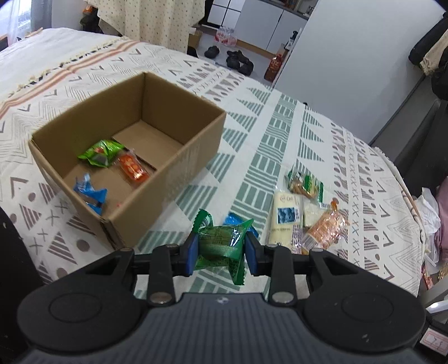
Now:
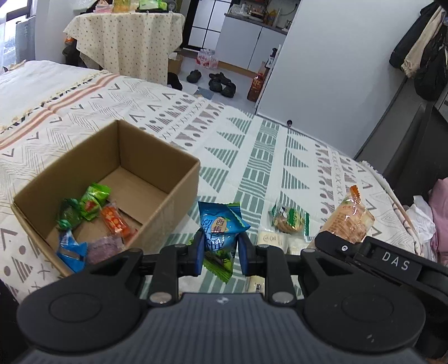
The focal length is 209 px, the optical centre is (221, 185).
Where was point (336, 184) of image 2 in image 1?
[350, 162]
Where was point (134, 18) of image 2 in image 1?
out of view
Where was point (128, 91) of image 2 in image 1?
[150, 56]
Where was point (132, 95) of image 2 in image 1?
[153, 60]
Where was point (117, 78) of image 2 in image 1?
[138, 44]
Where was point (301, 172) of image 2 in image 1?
[316, 145]
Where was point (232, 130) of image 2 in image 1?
[251, 99]
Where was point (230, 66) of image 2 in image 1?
[248, 45]
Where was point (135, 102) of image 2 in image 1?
[156, 66]
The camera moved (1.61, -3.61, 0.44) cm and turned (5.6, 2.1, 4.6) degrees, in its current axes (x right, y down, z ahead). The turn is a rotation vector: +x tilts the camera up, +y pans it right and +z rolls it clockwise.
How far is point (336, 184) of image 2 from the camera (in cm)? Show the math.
In image 1: (350, 162)
Lens distortion: too large to triangulate
Depth by eye ~ 47.2 cm
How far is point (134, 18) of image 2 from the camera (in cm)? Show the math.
In image 1: out of view, so can't triangulate
Depth by eye ~ 56.3 cm
